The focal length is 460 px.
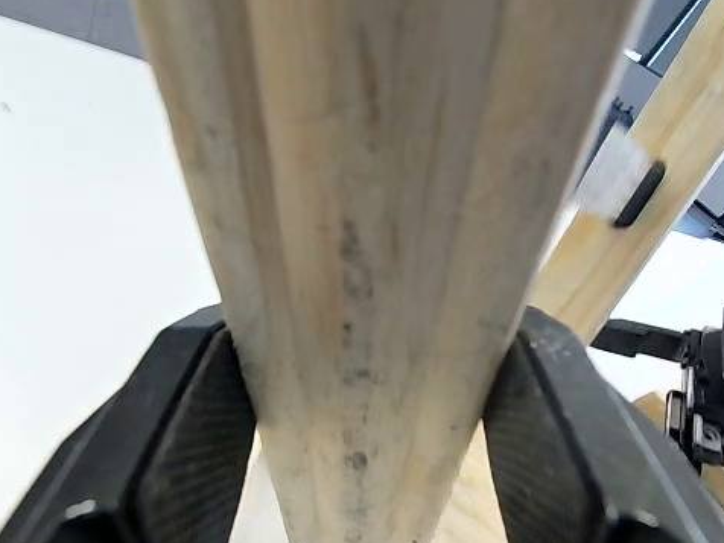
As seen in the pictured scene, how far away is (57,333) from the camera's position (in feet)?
0.617

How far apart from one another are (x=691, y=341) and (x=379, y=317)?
0.256 meters

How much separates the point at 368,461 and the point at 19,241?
8.08 inches

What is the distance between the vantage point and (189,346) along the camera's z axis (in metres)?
0.070

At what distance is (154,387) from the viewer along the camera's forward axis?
2.47 inches

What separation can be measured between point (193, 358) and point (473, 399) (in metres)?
0.044

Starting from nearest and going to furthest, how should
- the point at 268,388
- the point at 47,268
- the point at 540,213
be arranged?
the point at 540,213 < the point at 268,388 < the point at 47,268

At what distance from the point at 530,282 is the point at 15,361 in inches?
7.51

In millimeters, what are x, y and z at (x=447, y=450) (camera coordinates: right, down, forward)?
(16, 33, 84)

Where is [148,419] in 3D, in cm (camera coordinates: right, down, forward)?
(-2.7, 1.9, 5.9)

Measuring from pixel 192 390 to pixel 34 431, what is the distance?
0.136 metres

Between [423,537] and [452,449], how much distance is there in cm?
4.2

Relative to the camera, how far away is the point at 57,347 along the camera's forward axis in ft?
0.604

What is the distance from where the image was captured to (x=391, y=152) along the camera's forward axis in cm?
5.0

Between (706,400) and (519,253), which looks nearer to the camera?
(519,253)

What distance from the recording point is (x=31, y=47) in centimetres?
32.5

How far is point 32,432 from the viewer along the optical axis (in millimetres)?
159

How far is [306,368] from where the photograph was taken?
0.226 ft

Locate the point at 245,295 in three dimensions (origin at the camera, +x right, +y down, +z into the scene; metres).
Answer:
(-0.016, 0.003, 0.063)

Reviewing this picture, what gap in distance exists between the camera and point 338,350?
0.065 meters

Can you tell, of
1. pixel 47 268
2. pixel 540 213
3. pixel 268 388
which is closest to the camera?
pixel 540 213

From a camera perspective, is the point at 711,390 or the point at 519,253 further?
the point at 711,390

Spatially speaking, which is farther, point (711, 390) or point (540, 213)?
point (711, 390)
